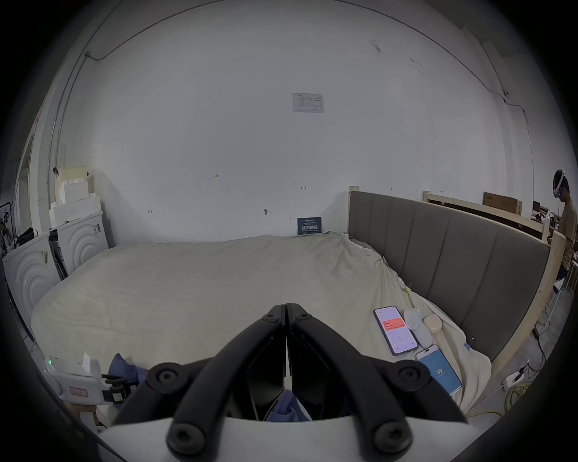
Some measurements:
Query: please estimate depth for pixel column 261, row 151
Round it. Write numbers in words.
Result: one hundred seven centimetres
Query: What's the depth to pixel column 240, row 217? Round it. Write numbers in words.
Result: one hundred eighteen centimetres
Query: Pick the nearer of pixel column 224, row 141 and pixel column 202, row 341.
Result: pixel column 202, row 341
Query: How much distance lies between pixel column 240, row 217 and pixel column 224, row 141, point to point? Round it. Write numbers in words.
Result: fifty-five centimetres
Query: How much distance separates the camera from pixel column 151, row 183? Round it. Write numbers in words.
Result: one hundred four centimetres
Query: Could you estimate how far pixel column 167, row 207 is from the camera? Round it. Write numbers in words.
Result: one hundred ten centimetres
